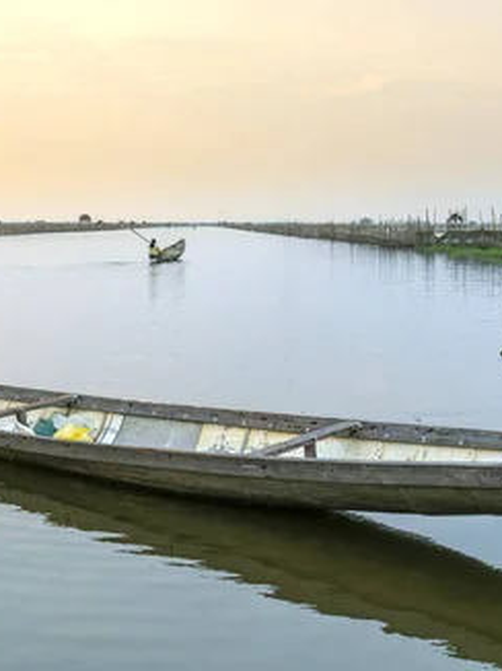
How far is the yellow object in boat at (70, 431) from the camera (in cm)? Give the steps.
Endpoints: (54, 433), (92, 437)
Actual size ≈ 38.1 cm
Size in the image = √((92 - 54)² + (437 - 433)²) = 38 px
Focal length ≈ 920 px
Distance = focal length × actual size / size in the image = 920 × 38.1 / 38 = 922.4 cm
